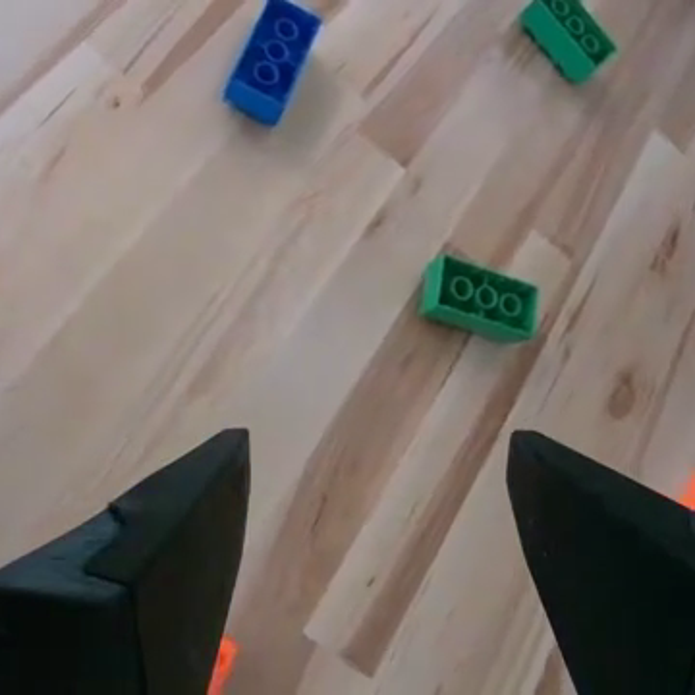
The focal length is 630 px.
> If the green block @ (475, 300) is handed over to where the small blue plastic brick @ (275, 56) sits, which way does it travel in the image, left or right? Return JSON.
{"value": "left"}
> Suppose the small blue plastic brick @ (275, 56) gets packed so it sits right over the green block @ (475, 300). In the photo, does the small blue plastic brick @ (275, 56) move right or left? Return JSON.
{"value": "right"}
